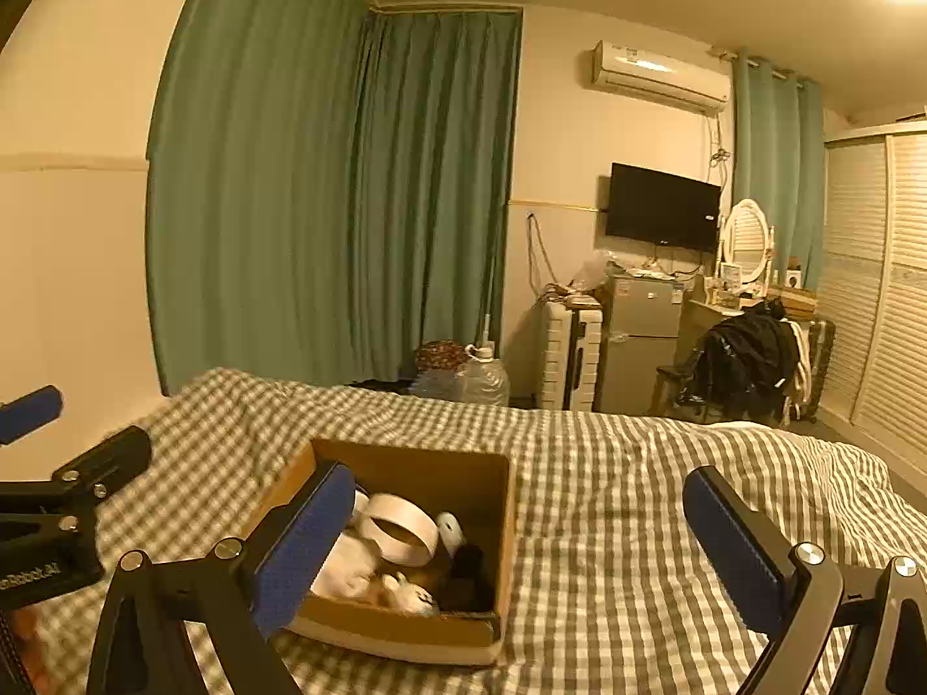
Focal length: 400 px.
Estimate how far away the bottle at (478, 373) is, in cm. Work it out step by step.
Real size: about 22.8 cm
Edge pixels: (457, 373), (506, 373)
Apparent size = 506 - 457 = 49 px
Distance = focal length * real size / apparent size = 400 * 22.8 / 49 = 186.1 cm
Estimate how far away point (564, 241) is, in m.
2.30
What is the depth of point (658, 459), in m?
0.47
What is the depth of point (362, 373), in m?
2.41
